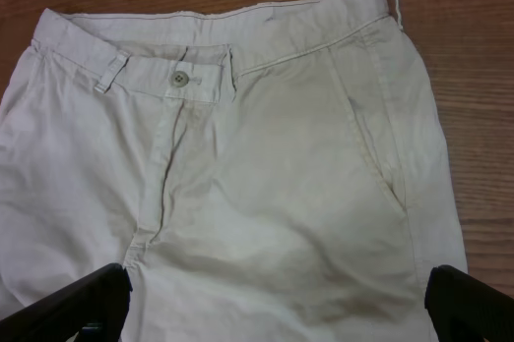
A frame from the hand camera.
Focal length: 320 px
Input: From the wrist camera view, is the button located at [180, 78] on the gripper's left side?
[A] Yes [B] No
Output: [A]
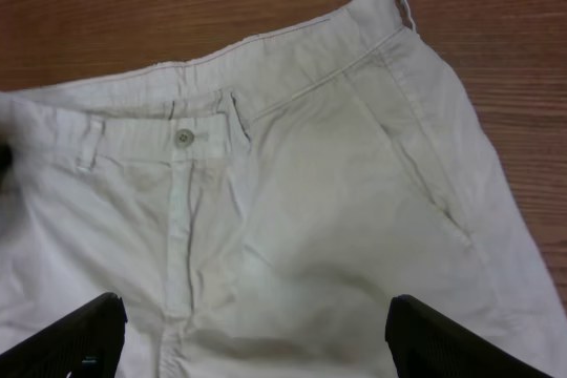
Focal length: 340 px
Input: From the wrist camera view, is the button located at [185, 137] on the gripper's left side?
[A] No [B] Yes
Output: [B]
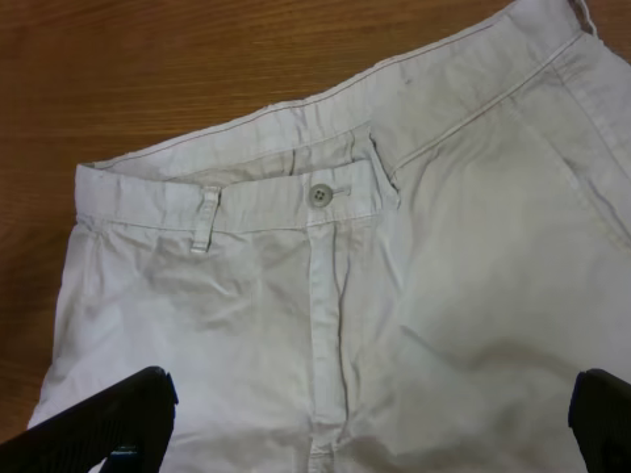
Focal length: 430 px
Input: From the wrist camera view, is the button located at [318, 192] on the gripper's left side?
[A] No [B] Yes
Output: [B]
